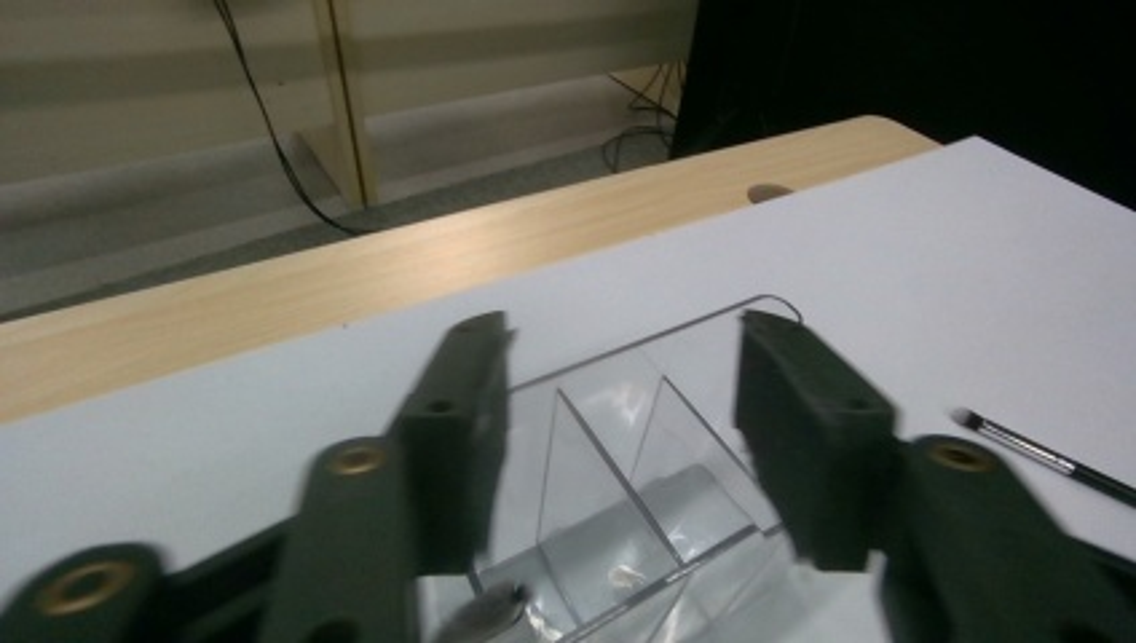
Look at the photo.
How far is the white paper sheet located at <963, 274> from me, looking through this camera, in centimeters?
38.9 centimeters

